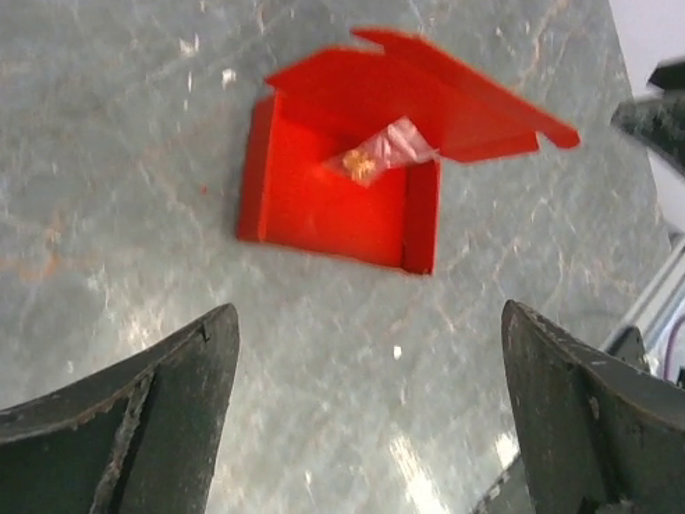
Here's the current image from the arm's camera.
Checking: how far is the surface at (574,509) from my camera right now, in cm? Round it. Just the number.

9

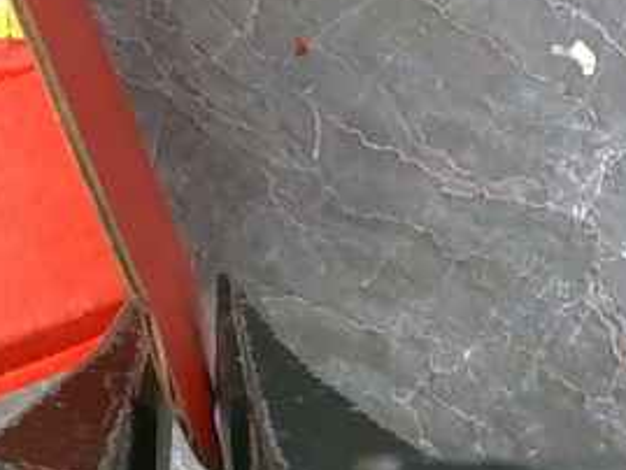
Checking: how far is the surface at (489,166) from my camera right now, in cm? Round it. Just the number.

22

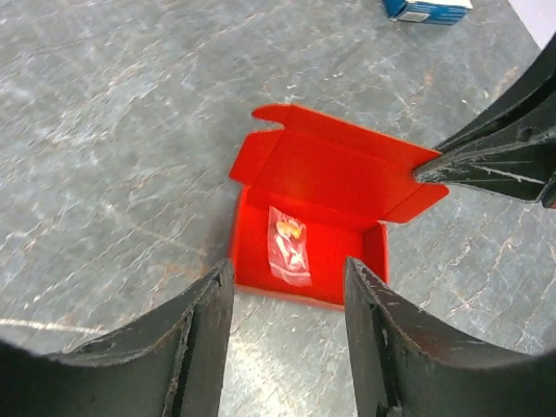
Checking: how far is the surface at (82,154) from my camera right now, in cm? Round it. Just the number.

31

